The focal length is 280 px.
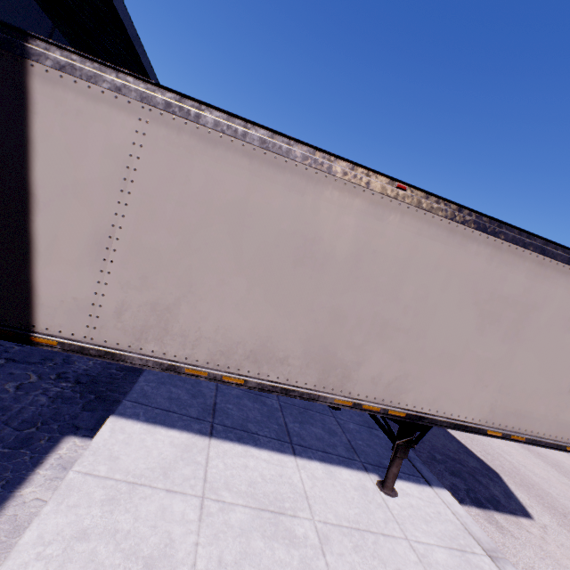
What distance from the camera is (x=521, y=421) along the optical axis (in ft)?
13.6

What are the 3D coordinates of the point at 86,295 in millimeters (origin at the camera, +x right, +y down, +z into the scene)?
(-2036, 105, 2928)

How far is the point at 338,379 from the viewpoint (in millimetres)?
3555

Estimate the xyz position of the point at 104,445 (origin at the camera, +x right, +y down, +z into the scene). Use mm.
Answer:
(-1901, 1694, 3004)

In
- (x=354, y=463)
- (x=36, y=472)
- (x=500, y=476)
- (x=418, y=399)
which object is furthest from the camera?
(x=500, y=476)

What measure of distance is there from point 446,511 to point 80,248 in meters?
5.96

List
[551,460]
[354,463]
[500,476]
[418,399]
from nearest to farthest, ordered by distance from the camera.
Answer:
[418,399] < [354,463] < [500,476] < [551,460]

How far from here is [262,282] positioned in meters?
3.23

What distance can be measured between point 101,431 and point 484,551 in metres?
5.00

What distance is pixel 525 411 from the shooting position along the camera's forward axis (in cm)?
415

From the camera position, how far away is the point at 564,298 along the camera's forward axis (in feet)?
13.2

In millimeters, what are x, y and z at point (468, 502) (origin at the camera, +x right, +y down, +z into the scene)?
(3365, 3984, 5215)

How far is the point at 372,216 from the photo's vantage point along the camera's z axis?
11.1 feet

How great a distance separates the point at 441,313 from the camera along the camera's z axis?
146 inches

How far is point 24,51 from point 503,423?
7.04 meters

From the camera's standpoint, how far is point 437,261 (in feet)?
11.8

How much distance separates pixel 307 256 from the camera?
329 centimetres

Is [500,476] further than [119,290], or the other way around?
[500,476]

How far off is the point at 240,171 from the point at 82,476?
3.29 meters

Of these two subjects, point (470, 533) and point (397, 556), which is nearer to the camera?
point (397, 556)

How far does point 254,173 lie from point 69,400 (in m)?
4.25

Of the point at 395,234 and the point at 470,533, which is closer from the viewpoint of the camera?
the point at 395,234

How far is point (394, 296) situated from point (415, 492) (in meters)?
3.24
